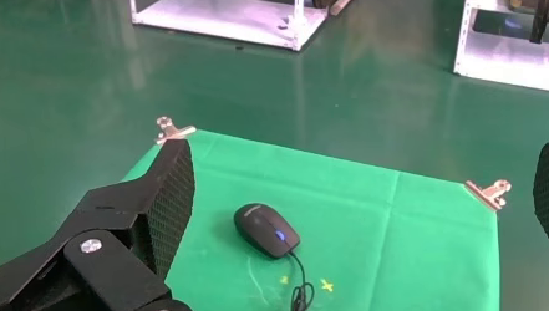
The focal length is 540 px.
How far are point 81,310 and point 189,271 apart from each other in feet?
2.044

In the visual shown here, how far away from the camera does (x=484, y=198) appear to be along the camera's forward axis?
2.685 ft

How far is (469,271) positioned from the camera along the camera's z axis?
0.708m

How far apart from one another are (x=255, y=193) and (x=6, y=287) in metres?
0.735

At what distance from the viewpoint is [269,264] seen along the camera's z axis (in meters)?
0.726

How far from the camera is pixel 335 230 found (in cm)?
77.3

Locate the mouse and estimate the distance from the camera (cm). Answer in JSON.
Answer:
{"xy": [268, 228], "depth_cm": 73.5}

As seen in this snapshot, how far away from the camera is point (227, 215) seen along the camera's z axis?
0.801 metres

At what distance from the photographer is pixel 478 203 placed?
81.3cm

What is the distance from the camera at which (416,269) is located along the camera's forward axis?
0.713 metres

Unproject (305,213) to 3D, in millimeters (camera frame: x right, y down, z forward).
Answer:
(48, 84, 802)

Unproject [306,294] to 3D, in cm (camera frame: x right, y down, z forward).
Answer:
(4.2, 17.3, 68.6)

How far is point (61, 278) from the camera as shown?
0.367 feet
